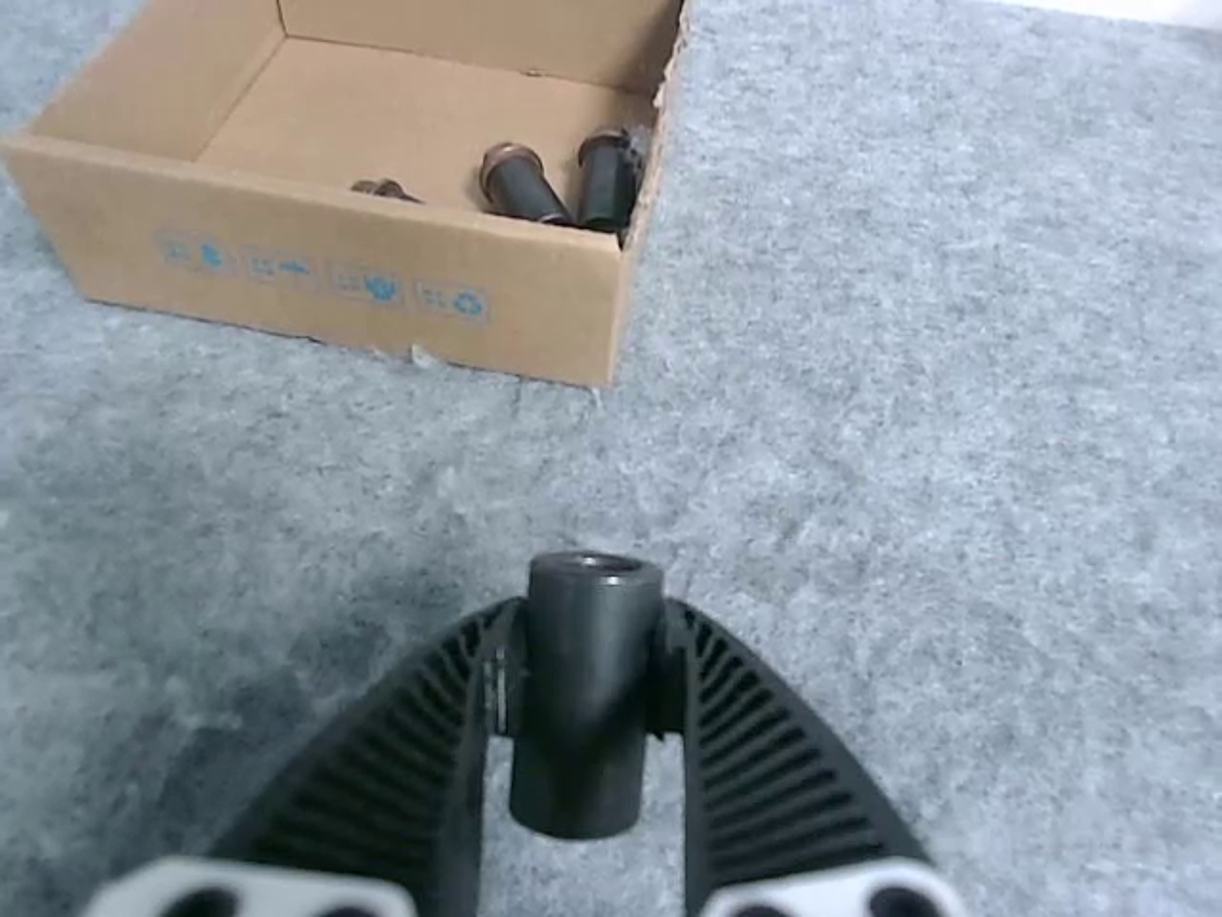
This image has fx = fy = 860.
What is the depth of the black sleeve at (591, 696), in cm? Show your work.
Actual size ≈ 2.1 cm
Edge pixels: (506, 685), (650, 704)
Size in the image = √((650 − 506)² + (704 − 685)²) = 145 px
Depth = focal length × actual size ÷ size in the image = 860 × 2.1 ÷ 145 = 12.5 cm
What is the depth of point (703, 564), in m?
0.204
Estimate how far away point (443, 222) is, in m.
0.196
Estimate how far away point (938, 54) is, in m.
0.349
